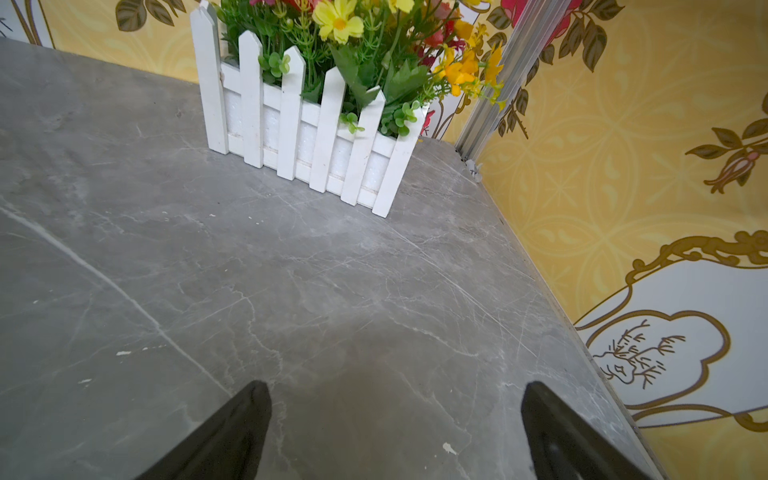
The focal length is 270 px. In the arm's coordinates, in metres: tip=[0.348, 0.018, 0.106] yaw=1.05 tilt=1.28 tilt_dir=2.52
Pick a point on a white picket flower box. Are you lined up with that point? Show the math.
White picket flower box: pixel (307, 142)
Where the gripper would land if it went straight down: (337, 454)
Offset right in the picture ~ -0.077 m
Offset up in the picture ~ 0.231 m
Picture right, in the arm's axes = (cos(yaw), sin(yaw)) = (cos(1.05), sin(1.05)) = (0.498, 0.867)
Picture up, in the arm's axes = (-sin(yaw), cos(yaw)) = (-0.867, 0.498)
Move = offset right * picture right + offset up * picture up = -0.077 * (0.498, 0.867) + 0.231 * (-0.867, 0.498) = (-0.239, 0.048) m
New position = tip + move = (0.348, 0.018) + (-0.239, 0.048) = (0.109, 0.066) m
Length of the move = sqrt((-0.239)**2 + 0.048**2) = 0.244 m
Lined up (within 0.02 m)? 0.244 >= 0.02, so no
